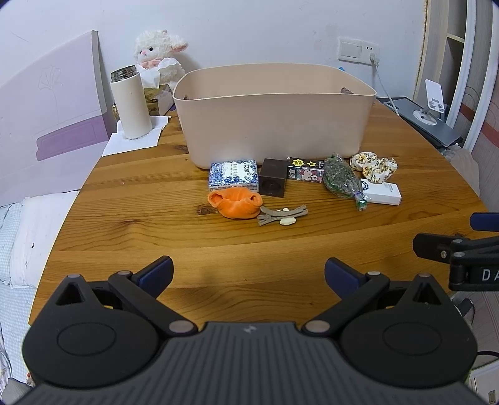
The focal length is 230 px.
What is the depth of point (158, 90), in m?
0.49
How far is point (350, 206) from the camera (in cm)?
28.5
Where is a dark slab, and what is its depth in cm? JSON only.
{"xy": [441, 131], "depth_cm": 55.8}
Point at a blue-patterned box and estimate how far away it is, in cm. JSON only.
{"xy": [234, 174], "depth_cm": 30.2}
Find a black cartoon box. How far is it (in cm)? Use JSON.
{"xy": [305, 169], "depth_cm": 30.8}
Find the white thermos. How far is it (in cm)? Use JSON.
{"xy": [130, 103], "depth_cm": 38.6}
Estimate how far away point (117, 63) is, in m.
0.56
